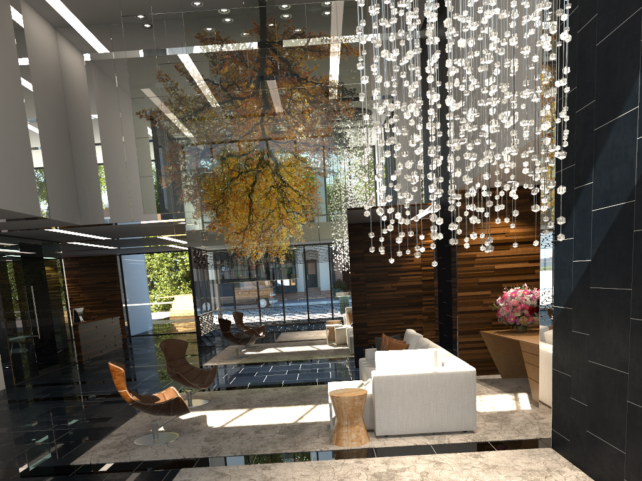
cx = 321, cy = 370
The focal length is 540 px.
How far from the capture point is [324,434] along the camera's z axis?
19.0 feet

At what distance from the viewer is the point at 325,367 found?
979 centimetres

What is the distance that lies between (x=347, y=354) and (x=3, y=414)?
18.0 ft

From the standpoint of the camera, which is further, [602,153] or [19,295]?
[19,295]

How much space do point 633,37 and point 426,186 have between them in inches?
236

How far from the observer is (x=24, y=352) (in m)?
10.6

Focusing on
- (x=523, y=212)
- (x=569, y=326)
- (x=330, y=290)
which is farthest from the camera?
(x=330, y=290)

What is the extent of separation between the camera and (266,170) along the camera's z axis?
832 cm

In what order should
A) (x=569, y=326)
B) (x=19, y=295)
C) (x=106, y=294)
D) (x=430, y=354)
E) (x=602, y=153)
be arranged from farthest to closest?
1. (x=106, y=294)
2. (x=19, y=295)
3. (x=430, y=354)
4. (x=569, y=326)
5. (x=602, y=153)

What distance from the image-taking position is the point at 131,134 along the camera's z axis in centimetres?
911

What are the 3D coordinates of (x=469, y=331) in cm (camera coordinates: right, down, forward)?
(227, -60, 825)

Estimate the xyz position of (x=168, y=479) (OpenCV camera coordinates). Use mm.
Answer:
(-1348, 965, 4775)

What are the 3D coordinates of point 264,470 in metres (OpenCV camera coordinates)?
(-0.51, 0.90, 4.82)

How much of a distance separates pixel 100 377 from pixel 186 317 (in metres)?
8.49

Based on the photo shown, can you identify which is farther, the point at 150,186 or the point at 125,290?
the point at 125,290

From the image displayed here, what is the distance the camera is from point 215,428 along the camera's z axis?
20.7 ft

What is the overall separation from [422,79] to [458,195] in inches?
246

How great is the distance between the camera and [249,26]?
314 inches

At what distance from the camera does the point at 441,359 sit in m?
5.63

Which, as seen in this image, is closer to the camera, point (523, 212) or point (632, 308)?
point (632, 308)

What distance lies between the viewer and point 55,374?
36.7 feet

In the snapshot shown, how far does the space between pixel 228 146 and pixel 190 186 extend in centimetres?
85

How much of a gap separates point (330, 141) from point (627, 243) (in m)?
5.73
